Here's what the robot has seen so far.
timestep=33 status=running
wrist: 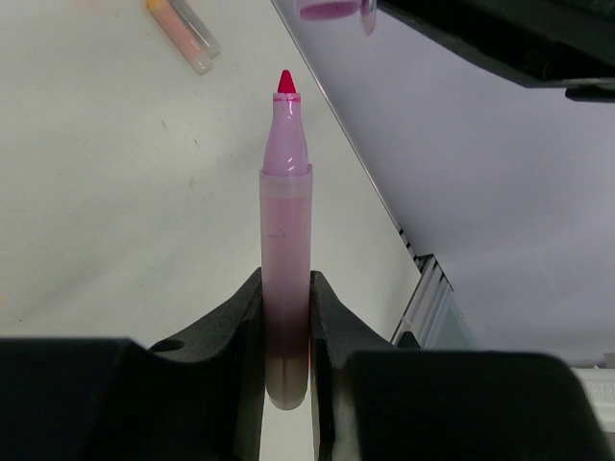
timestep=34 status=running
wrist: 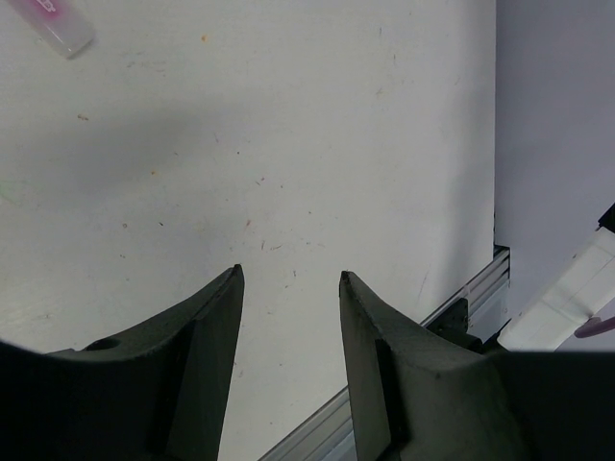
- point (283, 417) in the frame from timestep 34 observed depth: 405 millimeters.
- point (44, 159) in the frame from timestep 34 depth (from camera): 228 millimeters.
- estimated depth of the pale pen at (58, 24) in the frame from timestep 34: 222 millimeters.
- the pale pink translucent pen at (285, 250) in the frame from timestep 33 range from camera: 104 millimeters.
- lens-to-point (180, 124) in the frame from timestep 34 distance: 280 millimeters.
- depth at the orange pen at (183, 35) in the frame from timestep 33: 399 millimeters.
